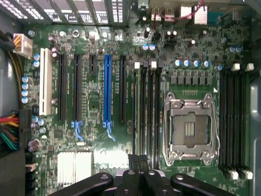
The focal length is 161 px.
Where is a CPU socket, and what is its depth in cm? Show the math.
Position in the image: (190, 129)
Edges: (191, 99), (191, 159)
Apparent size = 159 - 99 = 60 px
Real size ≈ 8.4 cm
Distance = focal length · real size / apparent size = 161 · 8.4 / 60 = 22.5 cm
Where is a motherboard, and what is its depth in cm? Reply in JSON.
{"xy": [94, 106], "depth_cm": 22.2}
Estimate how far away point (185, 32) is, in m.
0.229
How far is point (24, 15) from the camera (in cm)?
20.0
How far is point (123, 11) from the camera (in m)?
0.188
